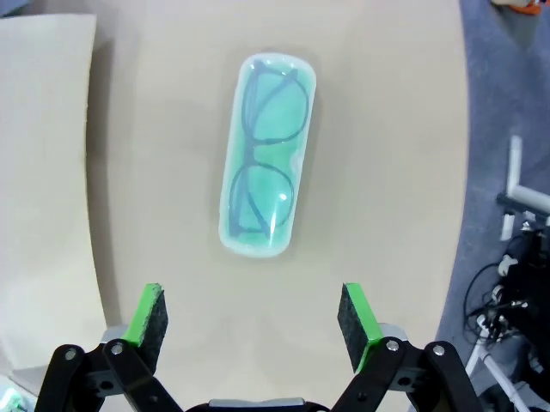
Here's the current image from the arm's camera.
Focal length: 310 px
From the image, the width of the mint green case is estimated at 60 mm.
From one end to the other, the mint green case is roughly 167 mm.
